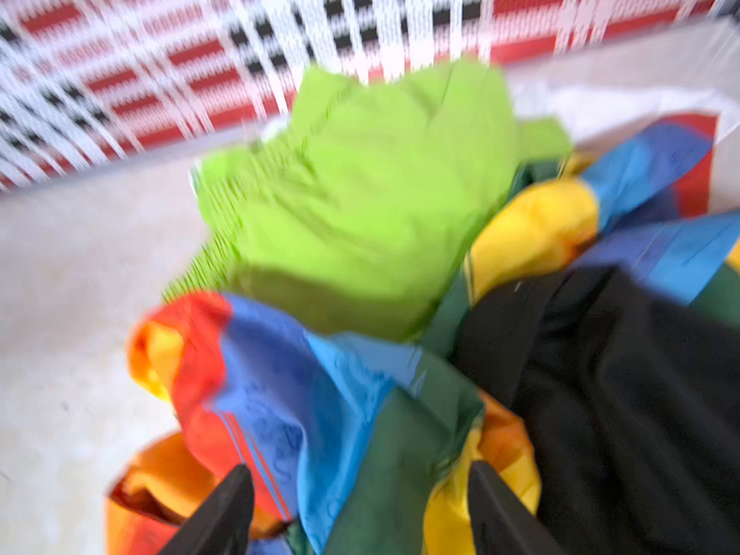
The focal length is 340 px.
how to center the jaws on the lime-green cloth seen at (346, 211)? left or right, up or down, how much
In inches, please.
=> 0.3 left, 1.5 up
Distance, please: fingertips to the black garment seen at (683, 430). In inches, please. Just the number.
=> 4.3
